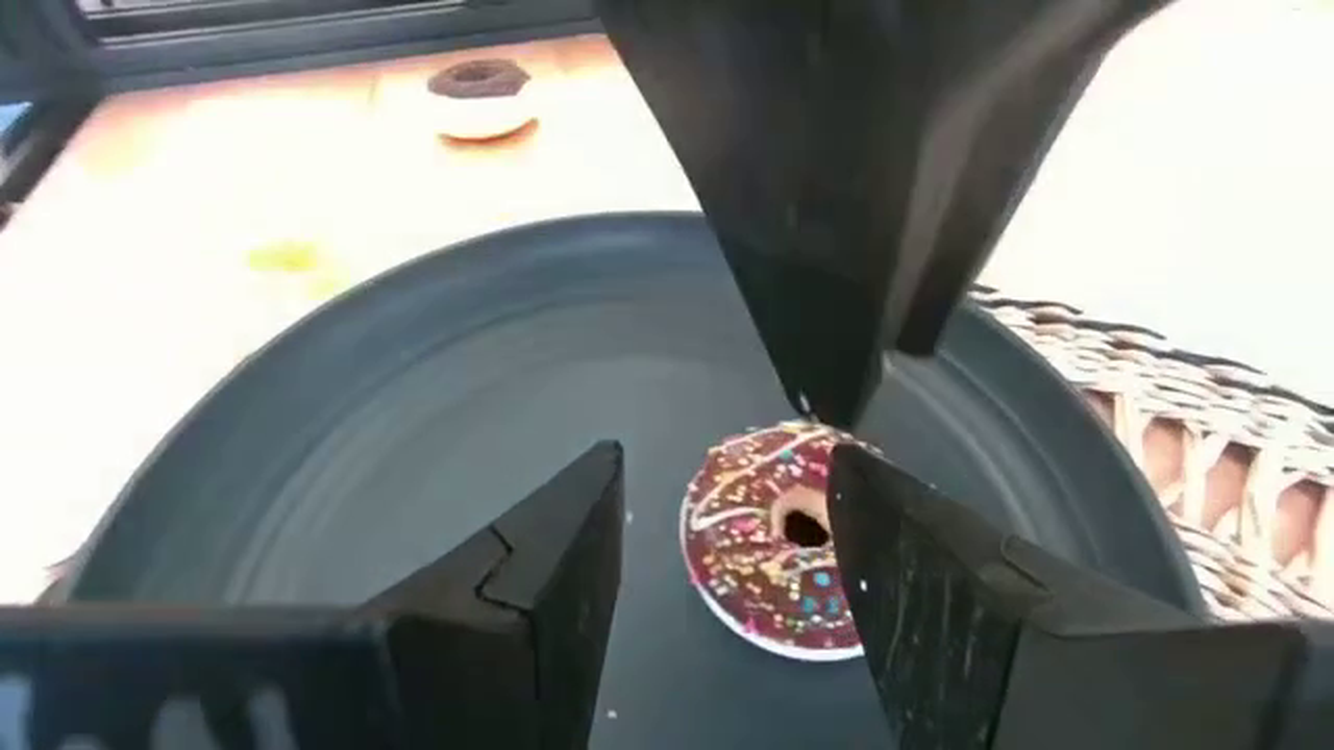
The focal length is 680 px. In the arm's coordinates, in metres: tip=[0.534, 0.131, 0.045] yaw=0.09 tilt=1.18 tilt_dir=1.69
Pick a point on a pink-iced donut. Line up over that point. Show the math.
Pink-iced donut: pixel (757, 544)
Spot straight below the gripper: (730, 549)
Offset right in the picture ~ 0.005 m
Offset up in the picture ~ 0.002 m
Picture right, in the arm's axes = (cos(yaw), sin(yaw)) = (cos(0.09), sin(0.09)) = (0.996, 0.090)
Picture up, in the arm's axes = (-sin(yaw), cos(yaw)) = (-0.090, 0.996)
Move = offset right * picture right + offset up * picture up = 0.005 * (0.996, 0.090) + 0.002 * (-0.090, 0.996) = (0.005, 0.002) m
Target = tip + move = (0.534, 0.131) + (0.005, 0.002) = (0.539, 0.133) m
Length of the move = sqrt(0.005**2 + 0.002**2) = 0.005 m
Already lined up (within 0.02 m)? 0.005 < 0.02, so yes
